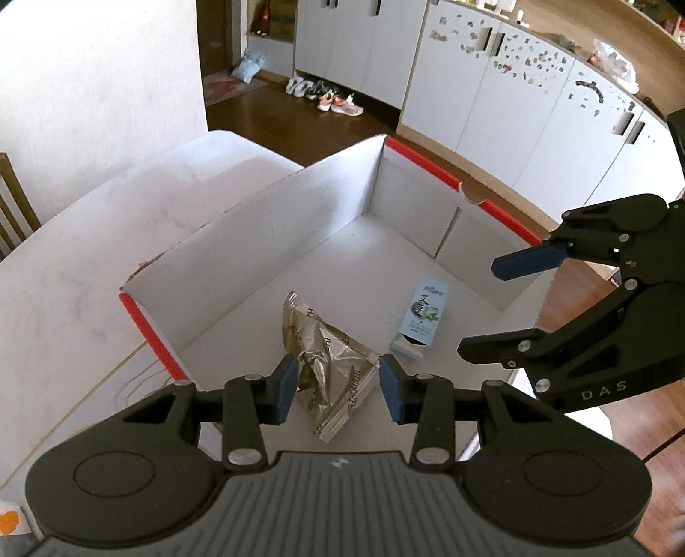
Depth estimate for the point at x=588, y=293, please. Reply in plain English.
The range from the camera to the point at x=588, y=293 is 1.40 meters.
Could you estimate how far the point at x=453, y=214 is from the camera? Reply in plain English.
The point at x=453, y=214 appears at a camera distance of 0.30 meters.
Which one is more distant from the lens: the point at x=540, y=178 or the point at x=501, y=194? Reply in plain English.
When the point at x=540, y=178 and the point at x=501, y=194 are compared by camera distance, the farther is the point at x=501, y=194.
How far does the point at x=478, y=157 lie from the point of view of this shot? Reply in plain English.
Measured from the camera, the point at x=478, y=157 is 1.65 meters away.
